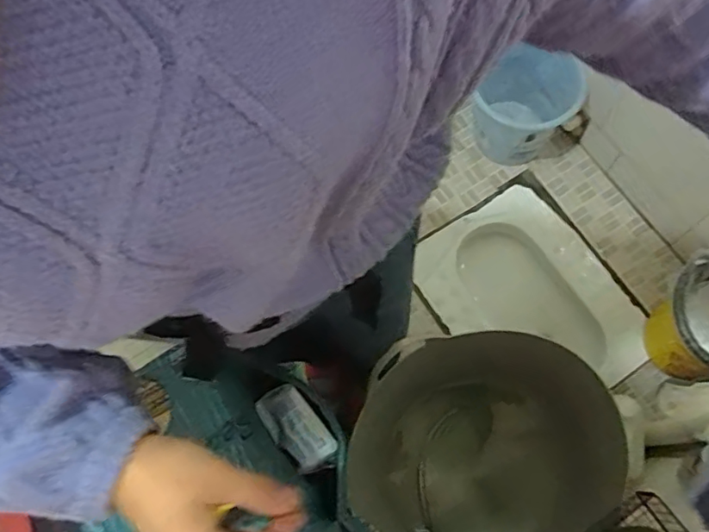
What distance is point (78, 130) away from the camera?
18.8 centimetres

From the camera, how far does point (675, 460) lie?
912 mm

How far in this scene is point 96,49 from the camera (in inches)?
6.95

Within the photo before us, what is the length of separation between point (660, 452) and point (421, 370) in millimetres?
481

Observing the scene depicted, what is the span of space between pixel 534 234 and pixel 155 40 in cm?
123.7

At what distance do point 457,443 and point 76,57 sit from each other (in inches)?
42.48

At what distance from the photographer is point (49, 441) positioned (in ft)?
1.021

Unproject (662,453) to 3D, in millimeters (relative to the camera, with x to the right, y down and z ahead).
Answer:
(567, 344, 935)

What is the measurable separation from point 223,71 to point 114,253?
0.078 m

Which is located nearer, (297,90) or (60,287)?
(297,90)

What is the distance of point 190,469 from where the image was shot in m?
0.338

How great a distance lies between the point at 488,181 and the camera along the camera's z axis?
133.4cm

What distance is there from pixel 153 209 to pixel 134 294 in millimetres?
46

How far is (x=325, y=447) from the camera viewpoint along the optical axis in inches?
26.41

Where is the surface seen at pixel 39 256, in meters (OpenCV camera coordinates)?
(-0.109, -0.003, 0.205)

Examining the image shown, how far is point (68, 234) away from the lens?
0.204 metres

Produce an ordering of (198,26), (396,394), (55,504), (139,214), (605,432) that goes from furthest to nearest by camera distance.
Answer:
(396,394), (605,432), (55,504), (139,214), (198,26)

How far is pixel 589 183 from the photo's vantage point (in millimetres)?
1301

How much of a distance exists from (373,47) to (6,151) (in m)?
0.123

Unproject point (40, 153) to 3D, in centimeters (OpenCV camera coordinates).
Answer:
(-10.1, -3.6, 19.1)

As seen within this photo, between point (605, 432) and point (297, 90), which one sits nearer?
point (297, 90)

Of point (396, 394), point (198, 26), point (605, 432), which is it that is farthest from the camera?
point (396, 394)

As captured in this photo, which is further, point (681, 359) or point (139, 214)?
point (681, 359)
